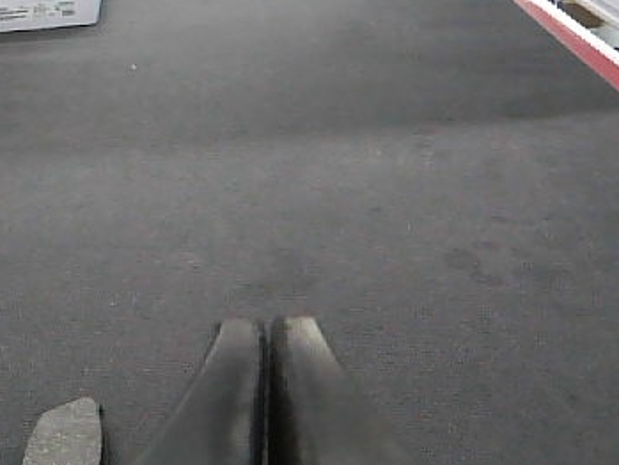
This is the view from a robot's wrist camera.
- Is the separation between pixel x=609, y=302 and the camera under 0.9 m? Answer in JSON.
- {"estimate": true}
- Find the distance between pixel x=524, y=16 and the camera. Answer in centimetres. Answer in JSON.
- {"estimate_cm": 104.0}
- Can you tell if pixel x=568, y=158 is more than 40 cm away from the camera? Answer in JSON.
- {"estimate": true}
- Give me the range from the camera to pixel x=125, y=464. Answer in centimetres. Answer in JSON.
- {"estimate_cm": 38.1}
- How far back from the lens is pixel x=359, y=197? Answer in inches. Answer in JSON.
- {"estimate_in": 24.0}
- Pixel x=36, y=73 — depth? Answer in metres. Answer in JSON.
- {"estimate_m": 0.924}
